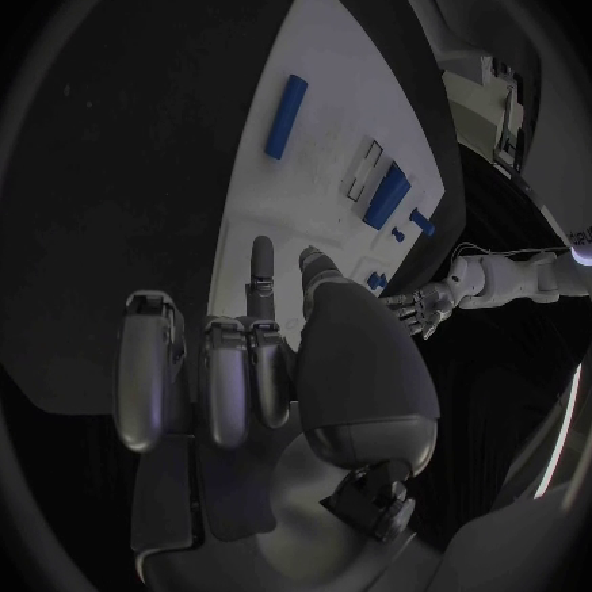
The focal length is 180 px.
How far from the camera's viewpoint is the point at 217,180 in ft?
0.415

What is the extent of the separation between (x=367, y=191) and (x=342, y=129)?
66mm

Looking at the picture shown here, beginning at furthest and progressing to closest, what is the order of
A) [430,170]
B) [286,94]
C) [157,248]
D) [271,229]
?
[430,170], [271,229], [157,248], [286,94]

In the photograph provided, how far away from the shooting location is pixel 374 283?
1.048ft

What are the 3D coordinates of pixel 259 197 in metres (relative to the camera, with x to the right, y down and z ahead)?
(-0.032, -0.070, 0.150)

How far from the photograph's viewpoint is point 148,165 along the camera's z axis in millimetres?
92

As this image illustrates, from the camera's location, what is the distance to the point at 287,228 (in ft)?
0.605

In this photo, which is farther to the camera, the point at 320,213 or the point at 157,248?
the point at 320,213

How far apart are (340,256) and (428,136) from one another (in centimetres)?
20.6

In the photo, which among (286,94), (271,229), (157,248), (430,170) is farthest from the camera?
(430,170)

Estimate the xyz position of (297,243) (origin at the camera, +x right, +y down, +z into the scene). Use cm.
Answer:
(0.2, -4.7, 19.9)

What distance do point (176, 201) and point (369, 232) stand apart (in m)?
0.242

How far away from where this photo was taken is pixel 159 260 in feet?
0.448

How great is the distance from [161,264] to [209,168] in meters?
0.083

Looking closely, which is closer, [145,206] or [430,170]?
[145,206]

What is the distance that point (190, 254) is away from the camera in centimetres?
15.0

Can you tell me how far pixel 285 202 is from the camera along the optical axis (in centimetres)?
16.6

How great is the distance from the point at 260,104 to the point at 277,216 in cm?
8.3

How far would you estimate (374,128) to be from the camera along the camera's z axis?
15.4cm

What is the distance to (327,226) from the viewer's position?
211 millimetres

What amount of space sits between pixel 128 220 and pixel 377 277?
356 millimetres

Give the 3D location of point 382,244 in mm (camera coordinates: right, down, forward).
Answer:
(145, -69, 282)

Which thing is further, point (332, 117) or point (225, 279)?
point (225, 279)
